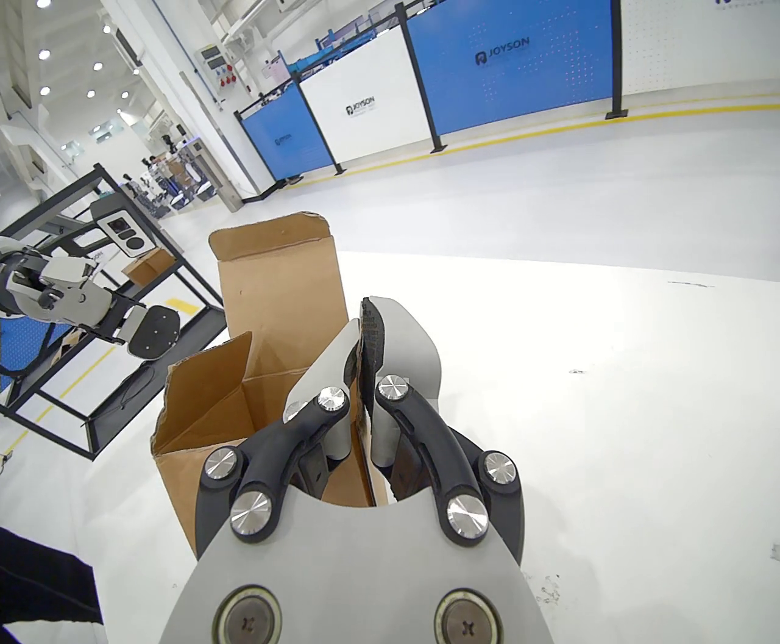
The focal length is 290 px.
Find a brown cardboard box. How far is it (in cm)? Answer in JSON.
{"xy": [158, 260], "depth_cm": 116.3}
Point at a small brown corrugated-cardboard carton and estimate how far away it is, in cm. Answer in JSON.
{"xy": [285, 309], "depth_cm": 17.2}
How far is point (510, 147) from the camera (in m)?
2.158
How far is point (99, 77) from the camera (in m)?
3.506
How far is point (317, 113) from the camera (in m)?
3.004
